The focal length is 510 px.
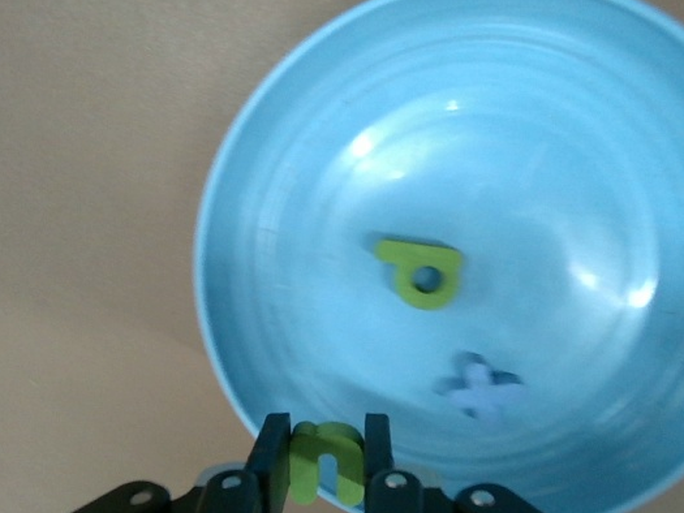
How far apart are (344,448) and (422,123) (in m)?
0.11

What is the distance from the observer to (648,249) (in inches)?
7.11

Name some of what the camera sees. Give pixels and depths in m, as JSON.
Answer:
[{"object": "blue round plate", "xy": [482, 240], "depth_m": 0.188}]

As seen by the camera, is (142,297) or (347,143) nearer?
(347,143)

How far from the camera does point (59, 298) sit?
8.42 inches

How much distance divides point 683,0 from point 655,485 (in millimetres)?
169

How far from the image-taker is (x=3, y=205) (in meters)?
0.21

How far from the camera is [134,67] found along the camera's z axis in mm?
193

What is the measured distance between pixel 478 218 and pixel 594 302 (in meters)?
0.06

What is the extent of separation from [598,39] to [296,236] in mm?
121

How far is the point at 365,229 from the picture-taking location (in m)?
0.19

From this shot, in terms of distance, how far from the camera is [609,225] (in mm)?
182

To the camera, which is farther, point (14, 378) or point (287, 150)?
point (14, 378)

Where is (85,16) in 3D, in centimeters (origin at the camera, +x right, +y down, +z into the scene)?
(-9.5, -8.9, 19.2)

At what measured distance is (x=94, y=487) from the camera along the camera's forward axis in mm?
229

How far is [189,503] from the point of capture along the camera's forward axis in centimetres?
11.6

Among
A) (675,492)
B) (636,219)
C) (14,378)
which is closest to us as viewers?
(636,219)

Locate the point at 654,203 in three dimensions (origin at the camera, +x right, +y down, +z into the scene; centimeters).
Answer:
(11.1, -1.9, 17.6)
